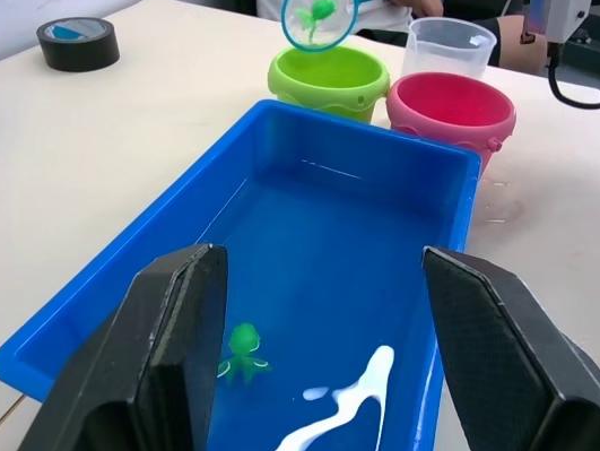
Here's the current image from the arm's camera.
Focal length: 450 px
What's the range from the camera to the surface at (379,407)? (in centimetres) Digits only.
23.3
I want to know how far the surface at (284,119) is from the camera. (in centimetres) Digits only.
37.0
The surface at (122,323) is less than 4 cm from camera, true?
No.
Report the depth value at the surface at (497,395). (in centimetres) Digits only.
6.5
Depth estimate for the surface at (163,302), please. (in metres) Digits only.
0.067
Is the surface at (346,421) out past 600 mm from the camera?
No.
